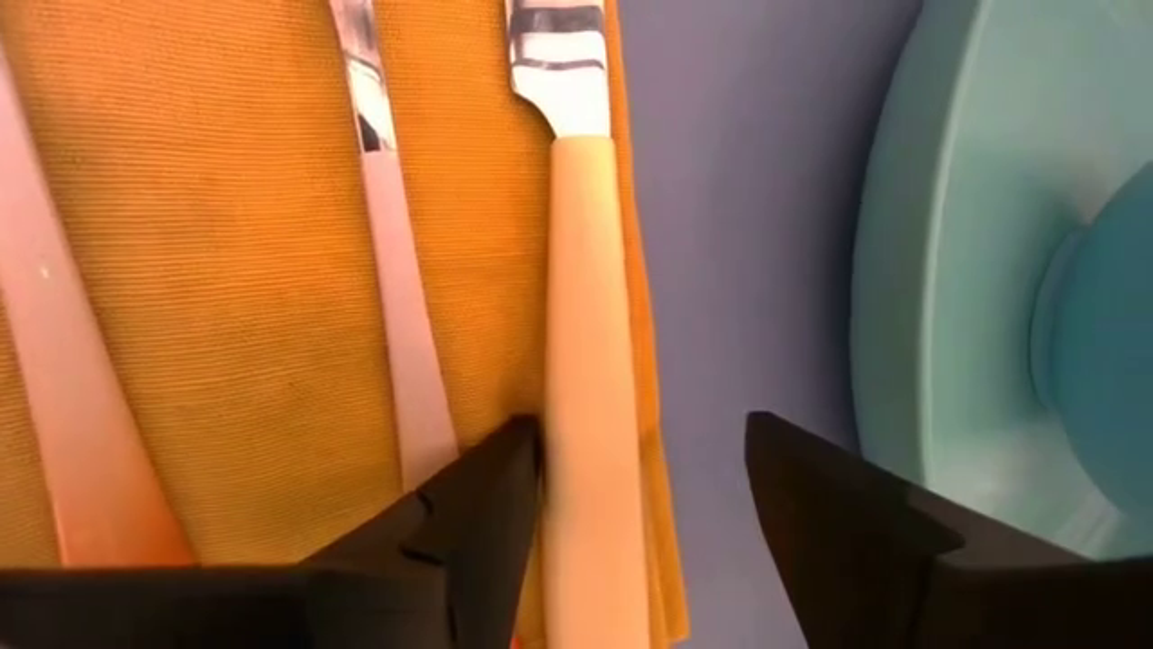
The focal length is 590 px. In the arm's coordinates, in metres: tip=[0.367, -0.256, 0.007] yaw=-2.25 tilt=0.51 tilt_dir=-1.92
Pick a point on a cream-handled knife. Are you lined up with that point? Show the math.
Cream-handled knife: at (588, 415)
Spot straight below the gripper: (635, 431)
Offset right in the picture ≈ -0.012 m
Offset up in the picture ≈ 0.006 m
Picture right, in the arm's axes = (cos(yaw), sin(yaw)) = (cos(-2.25), sin(-2.25)) = (-0.628, -0.778)
Picture up, in the arm's axes = (-sin(yaw), cos(yaw)) = (0.778, -0.628)
Move = offset right × picture right + offset up × picture up = -0.012 × (-0.628, -0.778) + 0.006 × (0.778, -0.628) = (0.012, 0.006) m
Target = tip + move = (0.367, -0.256) + (0.012, 0.006) = (0.379, -0.250) m
Length of the move = √(0.012² + 0.006²) = 0.013 m
Lined up (within 0.02 m)? 0.013 < 0.02, so yes
